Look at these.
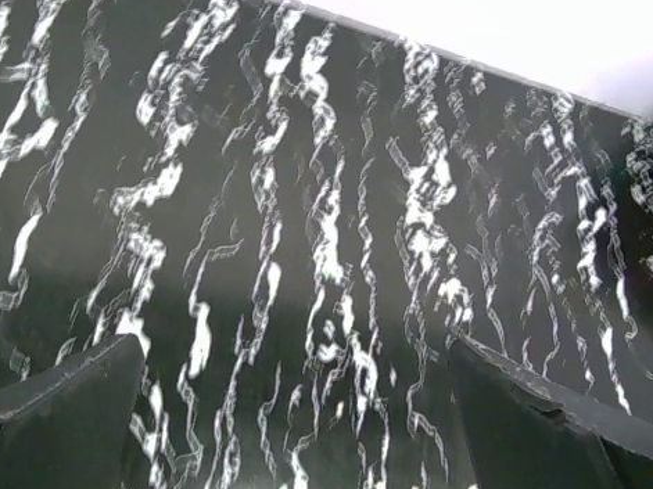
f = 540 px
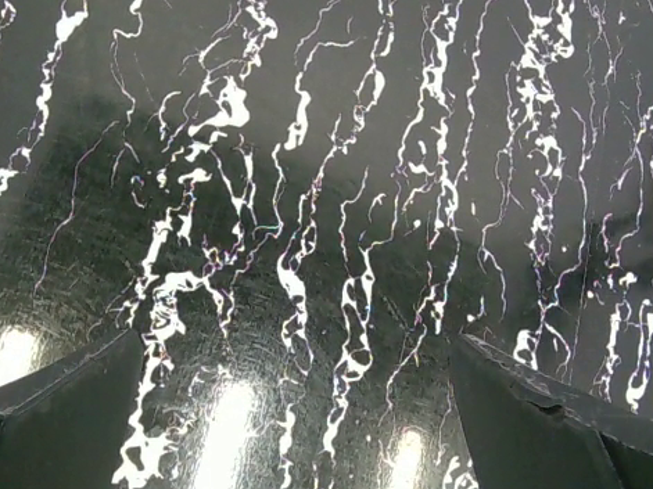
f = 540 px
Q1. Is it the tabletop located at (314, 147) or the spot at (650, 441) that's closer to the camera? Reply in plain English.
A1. The tabletop located at (314, 147) and the spot at (650, 441) differ in depth, and the closer of them is the spot at (650, 441).

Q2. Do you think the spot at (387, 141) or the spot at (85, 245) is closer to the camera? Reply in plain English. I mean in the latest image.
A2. Of the spot at (387, 141) and the spot at (85, 245), the lower depth value goes to the spot at (85, 245).

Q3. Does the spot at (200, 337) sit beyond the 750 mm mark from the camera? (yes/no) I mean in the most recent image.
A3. No

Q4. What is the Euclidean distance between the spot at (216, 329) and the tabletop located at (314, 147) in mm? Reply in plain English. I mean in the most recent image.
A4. The distance separating the spot at (216, 329) and the tabletop located at (314, 147) is roughly 161 mm.

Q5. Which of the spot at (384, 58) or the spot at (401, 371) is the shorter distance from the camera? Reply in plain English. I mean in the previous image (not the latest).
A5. Looking at the spot at (384, 58) and the spot at (401, 371), the camera sits closer to the spot at (401, 371).

